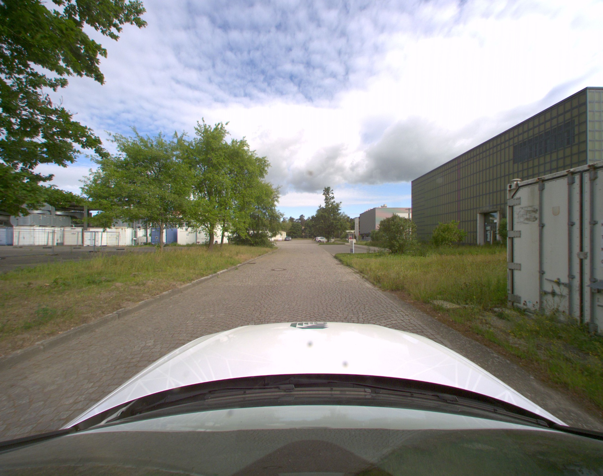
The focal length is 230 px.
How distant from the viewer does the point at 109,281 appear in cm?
657

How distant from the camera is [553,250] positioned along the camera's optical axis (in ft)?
12.4

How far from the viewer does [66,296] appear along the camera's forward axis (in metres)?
4.99

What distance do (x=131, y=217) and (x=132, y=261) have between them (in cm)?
395

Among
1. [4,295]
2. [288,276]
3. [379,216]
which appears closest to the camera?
[4,295]

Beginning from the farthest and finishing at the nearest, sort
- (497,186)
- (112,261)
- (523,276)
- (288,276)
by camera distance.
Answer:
(497,186) → (112,261) → (288,276) → (523,276)

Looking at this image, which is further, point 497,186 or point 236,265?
point 497,186

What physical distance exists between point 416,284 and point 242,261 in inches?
412

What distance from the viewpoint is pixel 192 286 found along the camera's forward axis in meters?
7.32

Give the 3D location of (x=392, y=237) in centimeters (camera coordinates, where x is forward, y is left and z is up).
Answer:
(1697, -650, -4)

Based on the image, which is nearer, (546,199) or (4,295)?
(546,199)

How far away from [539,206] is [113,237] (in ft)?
149

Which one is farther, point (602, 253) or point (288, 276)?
point (288, 276)

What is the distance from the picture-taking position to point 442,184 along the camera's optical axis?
2844cm

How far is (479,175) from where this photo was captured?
22.3 m

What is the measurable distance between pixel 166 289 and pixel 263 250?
16.1 m

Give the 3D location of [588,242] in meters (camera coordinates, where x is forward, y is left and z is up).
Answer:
(3.31, -4.15, -0.09)

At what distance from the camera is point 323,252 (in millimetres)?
22710

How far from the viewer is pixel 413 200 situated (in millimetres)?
36156

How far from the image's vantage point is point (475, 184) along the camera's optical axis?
2284 cm

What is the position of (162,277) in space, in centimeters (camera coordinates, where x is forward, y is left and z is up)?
(727, 462, -128)

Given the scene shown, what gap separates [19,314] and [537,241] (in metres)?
9.26

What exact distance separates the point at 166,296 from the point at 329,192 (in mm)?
52886
